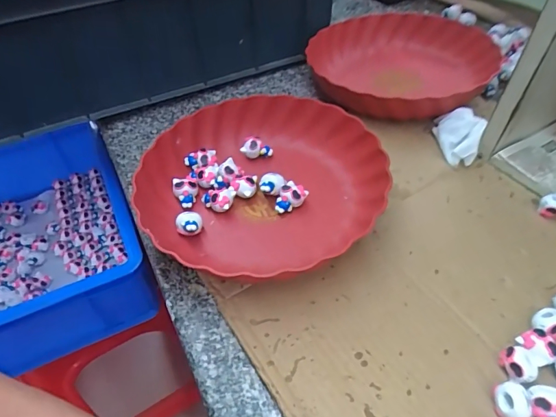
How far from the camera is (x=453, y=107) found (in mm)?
486

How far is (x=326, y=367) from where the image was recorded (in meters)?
0.326

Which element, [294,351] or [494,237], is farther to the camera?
[494,237]

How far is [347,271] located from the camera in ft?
1.268

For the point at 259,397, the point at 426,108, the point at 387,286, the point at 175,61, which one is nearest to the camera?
the point at 259,397

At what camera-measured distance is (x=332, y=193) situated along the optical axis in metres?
0.443

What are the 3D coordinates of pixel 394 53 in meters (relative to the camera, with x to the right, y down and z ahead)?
(0.175, -0.234, 0.631)

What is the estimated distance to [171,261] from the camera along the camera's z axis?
0.409m

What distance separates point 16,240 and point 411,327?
2.293 ft

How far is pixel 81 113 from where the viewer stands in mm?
544

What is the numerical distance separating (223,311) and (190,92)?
1.100ft

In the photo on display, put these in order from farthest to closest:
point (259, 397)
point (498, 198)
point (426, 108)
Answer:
1. point (426, 108)
2. point (498, 198)
3. point (259, 397)

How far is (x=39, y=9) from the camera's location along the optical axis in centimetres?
44.2

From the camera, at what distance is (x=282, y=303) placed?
36.7 cm

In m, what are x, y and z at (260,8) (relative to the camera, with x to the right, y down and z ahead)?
(-0.023, -0.254, 0.533)

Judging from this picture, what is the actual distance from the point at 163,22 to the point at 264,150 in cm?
19.2

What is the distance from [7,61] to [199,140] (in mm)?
229

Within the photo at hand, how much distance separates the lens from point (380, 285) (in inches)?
14.76

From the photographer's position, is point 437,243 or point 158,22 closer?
point 437,243

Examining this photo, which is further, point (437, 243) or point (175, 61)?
point (175, 61)

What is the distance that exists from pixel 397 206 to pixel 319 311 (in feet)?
0.476

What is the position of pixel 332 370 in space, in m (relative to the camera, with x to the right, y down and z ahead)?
(0.042, 0.125, 0.324)

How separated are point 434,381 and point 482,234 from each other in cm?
16.1
